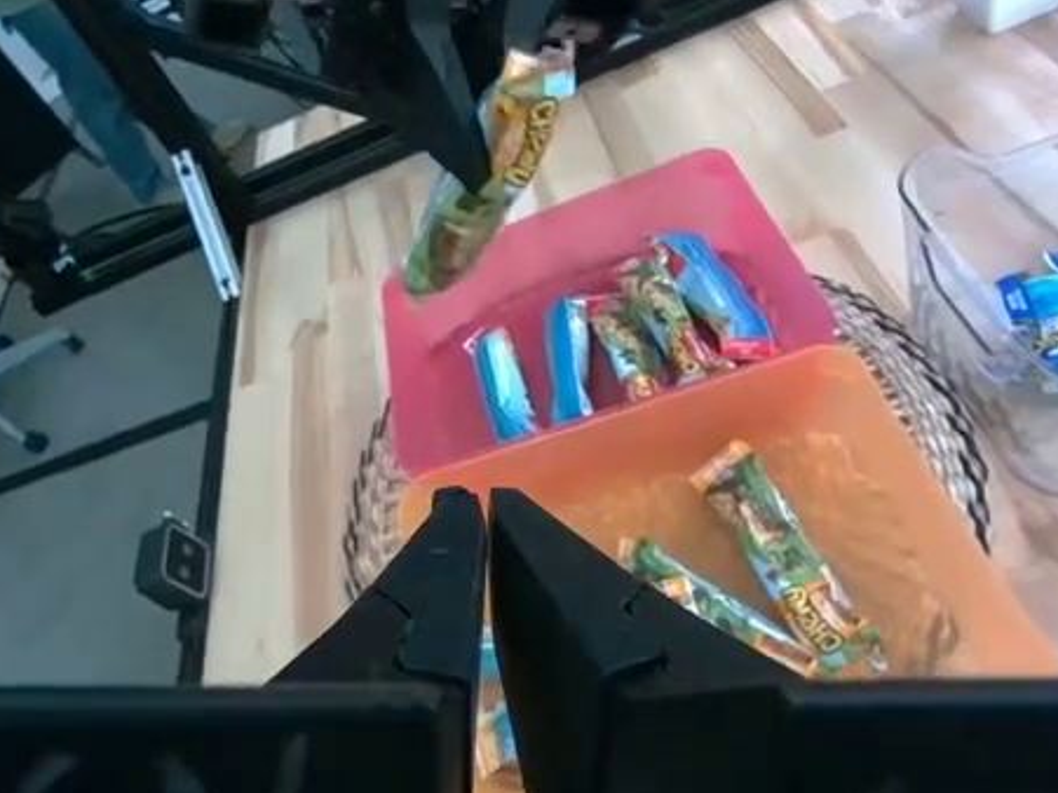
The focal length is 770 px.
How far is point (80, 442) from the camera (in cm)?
213.8
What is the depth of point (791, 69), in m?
0.633
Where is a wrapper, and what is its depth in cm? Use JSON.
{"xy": [833, 629], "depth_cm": 34.9}
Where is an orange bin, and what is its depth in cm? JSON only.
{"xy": [604, 472], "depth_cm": 44.6}
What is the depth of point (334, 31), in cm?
27.3
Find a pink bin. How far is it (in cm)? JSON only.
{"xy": [557, 252], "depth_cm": 56.4}
